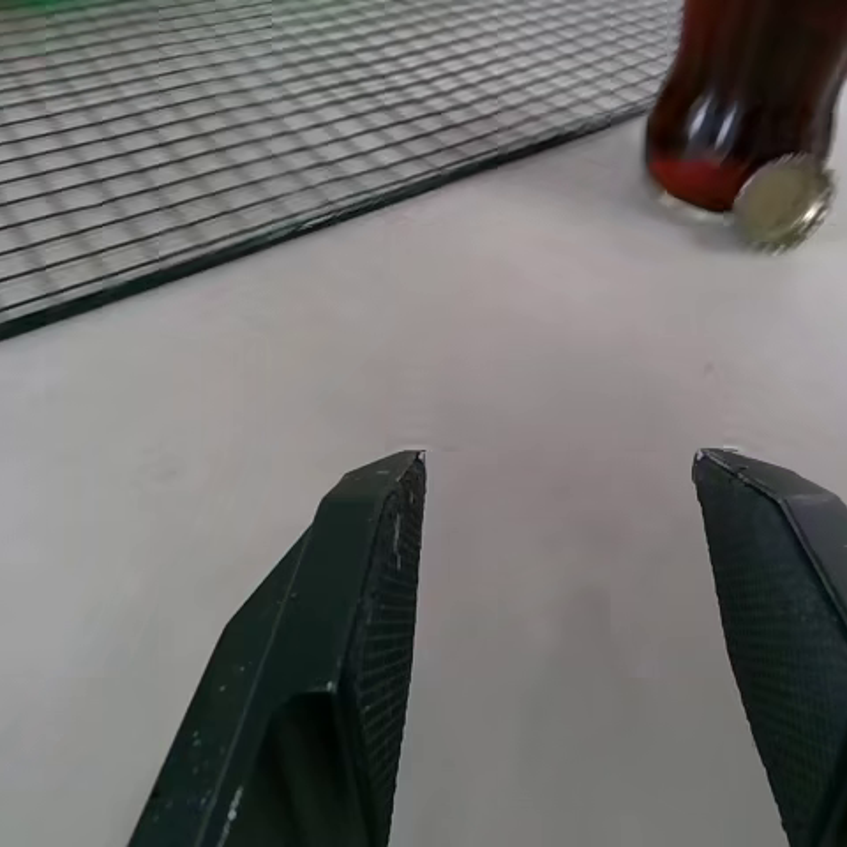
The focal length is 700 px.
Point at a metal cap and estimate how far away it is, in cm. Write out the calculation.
Position in the image: (782, 203)
Opposite edges: (746, 239), (821, 165)
Size in pixels = √((821 - 746)² + (239 - 165)²) = 105 px
True size ≈ 2.9 cm
Depth = focal length × true size / size in pixels = 700 × 2.9 / 105 = 19.3 cm
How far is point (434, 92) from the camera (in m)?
0.256
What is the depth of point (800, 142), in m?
0.201
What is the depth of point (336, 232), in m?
0.192
